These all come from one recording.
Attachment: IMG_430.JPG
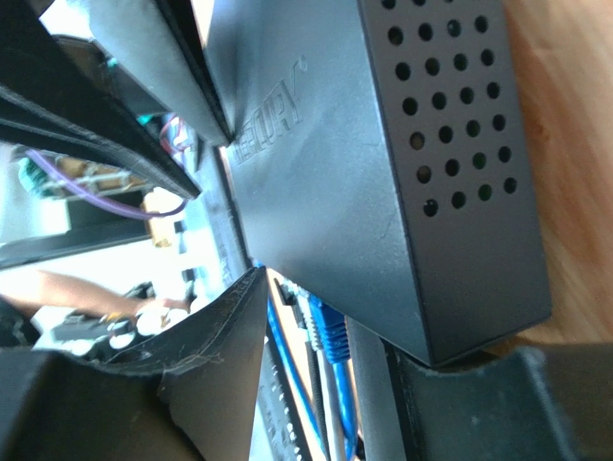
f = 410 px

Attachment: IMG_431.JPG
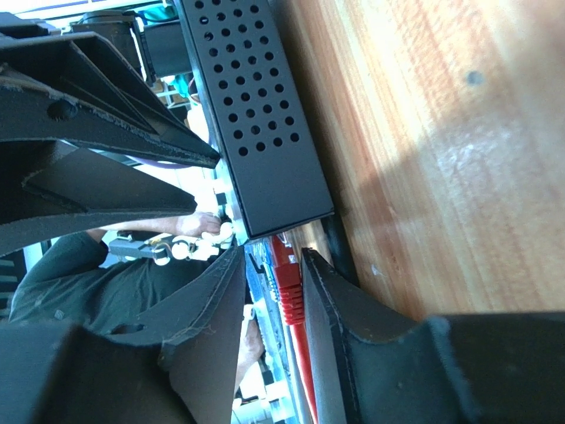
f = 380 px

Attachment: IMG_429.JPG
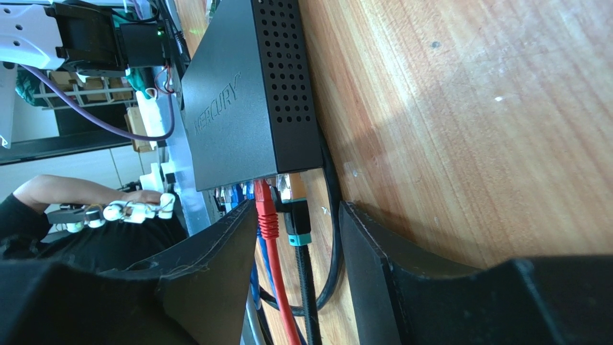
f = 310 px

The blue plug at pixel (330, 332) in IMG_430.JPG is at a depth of 0.14 m.
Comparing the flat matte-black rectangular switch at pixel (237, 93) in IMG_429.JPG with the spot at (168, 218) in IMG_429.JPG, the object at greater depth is the spot at (168, 218) in IMG_429.JPG.
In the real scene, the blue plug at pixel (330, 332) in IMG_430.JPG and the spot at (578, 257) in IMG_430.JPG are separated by 0.08 m, point to point.
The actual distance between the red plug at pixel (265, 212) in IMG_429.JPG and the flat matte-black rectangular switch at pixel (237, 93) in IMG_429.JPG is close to 0.06 m.
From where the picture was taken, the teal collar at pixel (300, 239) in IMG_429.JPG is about 0.15 m away.
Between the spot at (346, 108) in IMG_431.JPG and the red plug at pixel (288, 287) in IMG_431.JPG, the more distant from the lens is the red plug at pixel (288, 287) in IMG_431.JPG.
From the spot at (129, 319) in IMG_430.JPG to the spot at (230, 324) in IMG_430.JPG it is 0.92 m.
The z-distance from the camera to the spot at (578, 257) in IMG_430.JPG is 0.07 m.
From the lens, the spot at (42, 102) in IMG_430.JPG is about 0.10 m away.
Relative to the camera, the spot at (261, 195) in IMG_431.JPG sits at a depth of 0.11 m.
